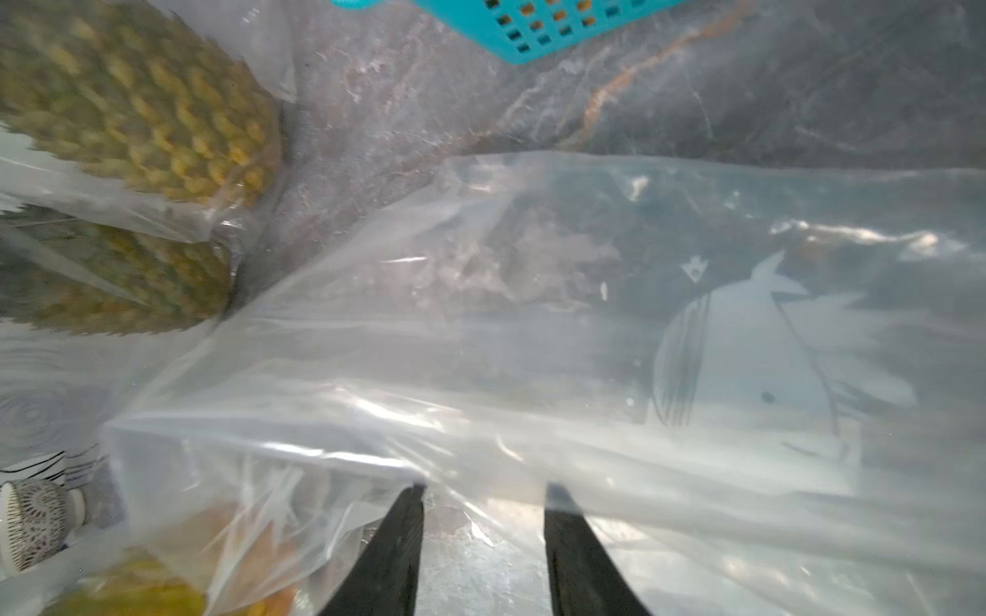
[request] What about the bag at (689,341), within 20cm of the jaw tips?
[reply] Yes
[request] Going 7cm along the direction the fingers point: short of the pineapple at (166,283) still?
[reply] Yes
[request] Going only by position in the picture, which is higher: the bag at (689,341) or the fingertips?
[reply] The bag at (689,341)
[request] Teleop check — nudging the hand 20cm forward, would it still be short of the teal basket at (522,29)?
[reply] No
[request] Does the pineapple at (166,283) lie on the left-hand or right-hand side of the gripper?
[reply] left
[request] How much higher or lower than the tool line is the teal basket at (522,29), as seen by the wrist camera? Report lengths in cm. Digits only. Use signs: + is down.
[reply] -12.4
